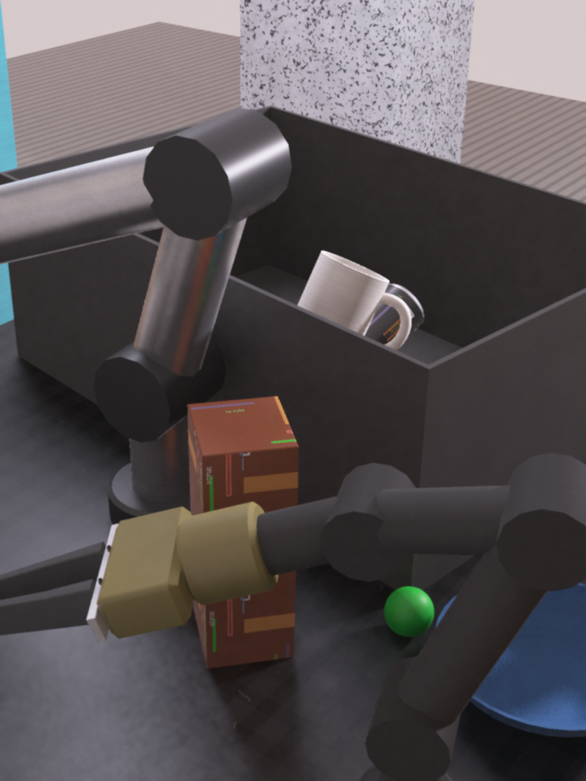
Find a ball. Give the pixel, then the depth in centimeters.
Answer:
(409, 612), 93.2 centimeters

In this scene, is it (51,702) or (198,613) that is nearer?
(51,702)

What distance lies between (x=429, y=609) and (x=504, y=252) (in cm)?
50.7

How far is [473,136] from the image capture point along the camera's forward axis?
522.2cm

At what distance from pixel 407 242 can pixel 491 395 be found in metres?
0.475

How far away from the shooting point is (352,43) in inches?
129.68

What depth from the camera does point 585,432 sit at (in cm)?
111.8

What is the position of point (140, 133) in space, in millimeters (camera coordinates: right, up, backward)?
(-672, 1131, -5183)

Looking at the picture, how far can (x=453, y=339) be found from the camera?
1.405 m

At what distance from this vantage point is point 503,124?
17.695 feet

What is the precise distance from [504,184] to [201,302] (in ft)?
1.551

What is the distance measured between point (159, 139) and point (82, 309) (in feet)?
0.899

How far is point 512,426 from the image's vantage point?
1013 millimetres

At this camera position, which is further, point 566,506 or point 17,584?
point 17,584

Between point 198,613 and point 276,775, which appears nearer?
point 276,775

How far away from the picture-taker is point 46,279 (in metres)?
1.263

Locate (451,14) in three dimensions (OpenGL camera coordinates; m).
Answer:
(0.457, 1.086, -3.406)

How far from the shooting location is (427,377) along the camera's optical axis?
2.933 feet
